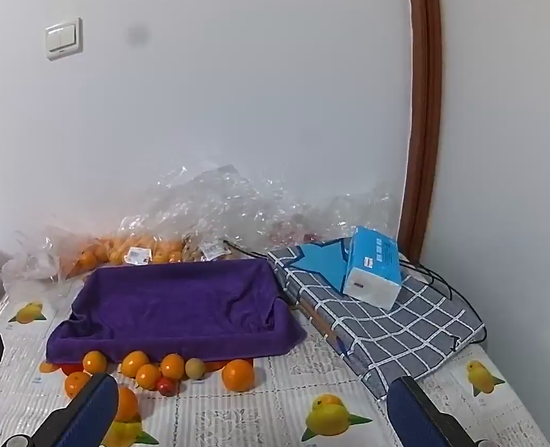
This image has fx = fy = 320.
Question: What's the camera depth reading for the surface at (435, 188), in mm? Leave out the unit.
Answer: 726

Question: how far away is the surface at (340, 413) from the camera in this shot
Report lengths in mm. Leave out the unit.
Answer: 330

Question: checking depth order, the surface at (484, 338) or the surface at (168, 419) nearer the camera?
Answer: surface at (168, 419)

